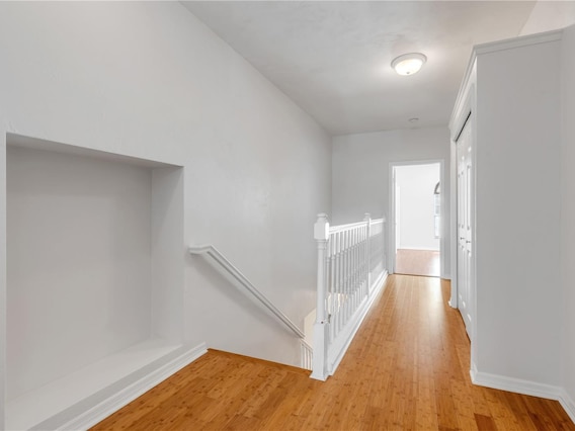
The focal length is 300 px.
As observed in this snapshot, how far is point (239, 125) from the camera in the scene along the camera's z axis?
299 centimetres

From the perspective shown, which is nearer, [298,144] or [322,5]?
[322,5]

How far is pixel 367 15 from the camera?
7.65 feet

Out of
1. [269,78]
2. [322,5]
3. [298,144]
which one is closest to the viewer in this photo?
[322,5]

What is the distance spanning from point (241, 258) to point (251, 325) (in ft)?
2.33

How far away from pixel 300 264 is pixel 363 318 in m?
1.34

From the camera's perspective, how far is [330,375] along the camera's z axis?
6.88 ft

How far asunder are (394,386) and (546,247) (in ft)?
4.23

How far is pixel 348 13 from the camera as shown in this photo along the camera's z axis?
231cm

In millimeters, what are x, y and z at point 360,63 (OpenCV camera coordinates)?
(759, -1566, 3063)

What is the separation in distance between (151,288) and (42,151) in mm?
1195

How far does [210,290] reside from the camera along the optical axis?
2.59m

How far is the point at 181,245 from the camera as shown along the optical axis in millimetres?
2315

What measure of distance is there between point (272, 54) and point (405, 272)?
4.66m

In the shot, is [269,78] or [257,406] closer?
[257,406]

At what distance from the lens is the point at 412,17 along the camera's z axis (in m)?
2.34

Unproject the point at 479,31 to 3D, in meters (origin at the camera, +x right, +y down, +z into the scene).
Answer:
(1.64, -1.57, 2.50)

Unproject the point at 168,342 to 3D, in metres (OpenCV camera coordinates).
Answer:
(-0.89, 0.96, 2.31)

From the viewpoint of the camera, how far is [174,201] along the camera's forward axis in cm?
234

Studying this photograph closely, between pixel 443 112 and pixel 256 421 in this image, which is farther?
pixel 443 112

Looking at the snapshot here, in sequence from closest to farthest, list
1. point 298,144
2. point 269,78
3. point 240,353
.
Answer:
point 240,353
point 269,78
point 298,144

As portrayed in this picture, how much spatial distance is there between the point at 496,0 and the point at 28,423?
379cm

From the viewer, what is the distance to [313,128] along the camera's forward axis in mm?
5029
